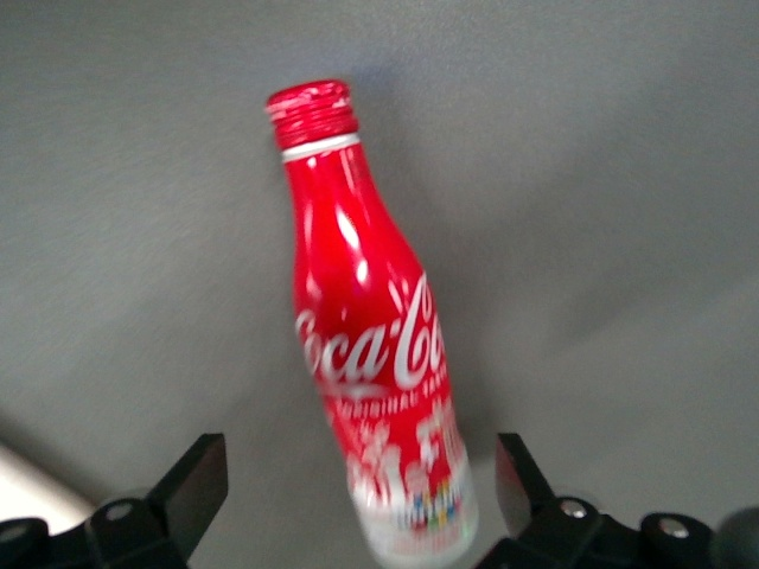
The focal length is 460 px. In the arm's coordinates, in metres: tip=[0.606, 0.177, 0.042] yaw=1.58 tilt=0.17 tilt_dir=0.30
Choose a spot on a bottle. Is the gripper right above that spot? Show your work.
Bottle: pixel (368, 325)
Spot straight below the gripper: (356, 435)
Offset right in the picture ≈ 0.004 m
Offset up in the picture ≈ 0.041 m
Picture right, in the arm's axes = (cos(yaw), sin(yaw)) = (cos(1.58), sin(1.58)) = (-0.009, 1.000)
Picture up, in the arm's axes = (-sin(yaw), cos(yaw)) = (-1.000, -0.009)
Move = offset right × picture right + offset up × picture up = 0.004 × (-0.009, 1.000) + 0.041 × (-1.000, -0.009) = (-0.041, 0.004) m
Target = tip + move = (0.606, 0.177) + (-0.041, 0.004) = (0.565, 0.181) m
Distance to move = √((-0.041)² + 0.004²) = 0.041 m
Lined up (within 0.02 m)? 0.041 ≥ 0.02, so no
